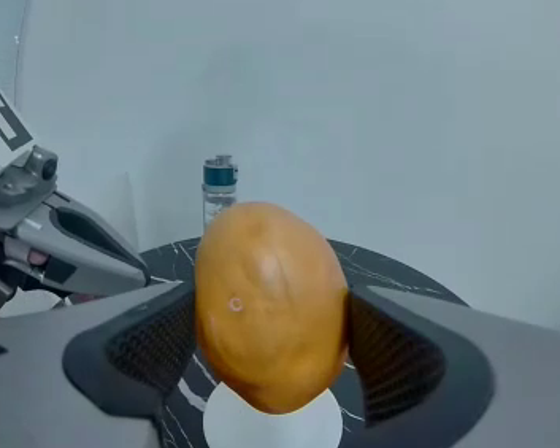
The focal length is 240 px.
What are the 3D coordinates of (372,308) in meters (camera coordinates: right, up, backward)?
(0.030, -0.029, -0.078)

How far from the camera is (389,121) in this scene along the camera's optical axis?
67.1cm

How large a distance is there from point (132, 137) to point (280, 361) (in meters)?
1.078

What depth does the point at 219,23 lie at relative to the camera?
2.111 feet

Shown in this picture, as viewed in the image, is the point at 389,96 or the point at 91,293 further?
the point at 389,96

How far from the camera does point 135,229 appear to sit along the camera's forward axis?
40.41 inches

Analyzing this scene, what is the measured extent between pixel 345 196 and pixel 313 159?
0.163m

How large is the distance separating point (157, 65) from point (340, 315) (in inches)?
40.99

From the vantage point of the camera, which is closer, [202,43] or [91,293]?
[91,293]

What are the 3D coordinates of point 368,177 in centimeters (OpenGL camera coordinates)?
(29.2, 14.6, -74.9)

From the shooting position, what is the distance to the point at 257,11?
60.8cm

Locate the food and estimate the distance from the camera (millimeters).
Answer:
(270,305), 81 millimeters

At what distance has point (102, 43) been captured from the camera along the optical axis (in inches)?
29.02

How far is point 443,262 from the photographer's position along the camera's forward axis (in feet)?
2.668

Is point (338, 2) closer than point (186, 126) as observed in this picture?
Yes

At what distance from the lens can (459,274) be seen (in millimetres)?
818

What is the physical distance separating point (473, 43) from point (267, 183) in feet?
2.836

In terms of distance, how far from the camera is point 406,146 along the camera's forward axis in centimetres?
69.0
